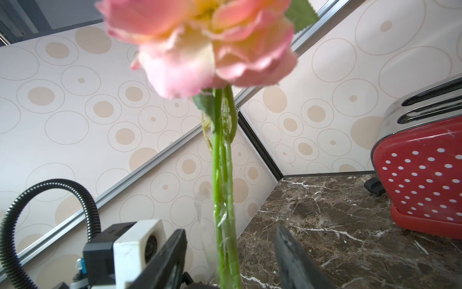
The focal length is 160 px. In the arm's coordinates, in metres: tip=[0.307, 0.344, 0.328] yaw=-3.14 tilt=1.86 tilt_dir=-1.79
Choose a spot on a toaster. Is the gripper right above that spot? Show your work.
Toaster: pixel (416, 154)
Spot straight below the gripper: (231, 235)
Offset right in the picture ≈ 0.237 m
Offset up in the picture ≈ 0.150 m
Picture right, in the arm's axes = (cos(yaw), sin(yaw)) = (cos(-3.14), sin(-3.14)) = (-1.000, -0.002)
Picture up, in the arm's axes = (-sin(yaw), cos(yaw)) = (0.002, -1.000)
Move = offset right × picture right + offset up × picture up = 0.237 × (-1.000, -0.002) + 0.150 × (0.002, -1.000) = (-0.237, -0.150) m
New position = tip + move = (0.307, 0.344) + (-0.237, -0.150) = (0.070, 0.194) m
Distance to move = √((-0.237)² + (-0.150)²) = 0.280 m
Lined up (within 0.02 m)? 0.280 ≥ 0.02, so no
